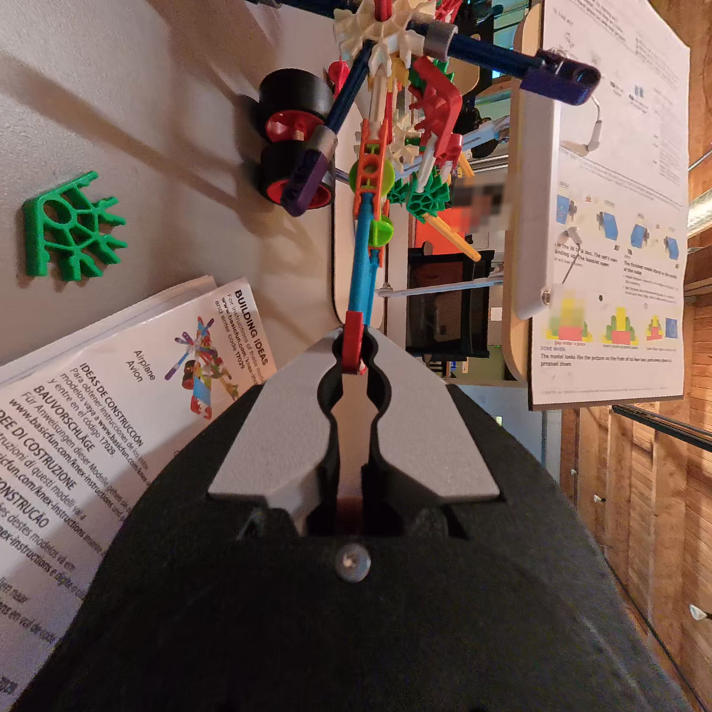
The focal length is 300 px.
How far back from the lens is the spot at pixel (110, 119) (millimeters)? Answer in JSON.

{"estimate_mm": 103}

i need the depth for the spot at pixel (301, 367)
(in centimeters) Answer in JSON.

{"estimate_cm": 10.2}

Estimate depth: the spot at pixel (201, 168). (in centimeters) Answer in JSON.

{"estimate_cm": 13.9}

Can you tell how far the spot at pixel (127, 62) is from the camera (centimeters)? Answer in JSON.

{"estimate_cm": 10.8}

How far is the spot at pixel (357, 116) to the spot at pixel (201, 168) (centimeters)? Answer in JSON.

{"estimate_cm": 25.3}

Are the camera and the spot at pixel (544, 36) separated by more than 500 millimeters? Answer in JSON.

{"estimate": false}

